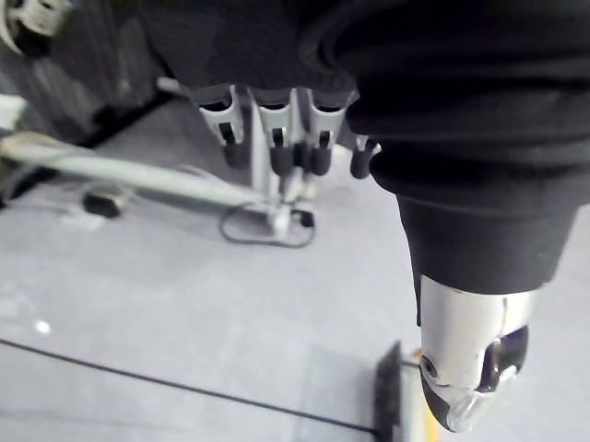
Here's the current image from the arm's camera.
**How far does the surface at (286, 328) lie from the point of view of this shot, in inches?**
Roughly 21.0 in

**Depth check: which is nearer the camera, the surface at (318, 213) or the surface at (459, 250)?**
The surface at (459, 250)

**The surface at (207, 211) — depth, in inches?**
Roughly 29.3 in

**how far behind the surface at (521, 332), depth-wise, is the surface at (206, 315), in inches?**
Roughly 17.3 in

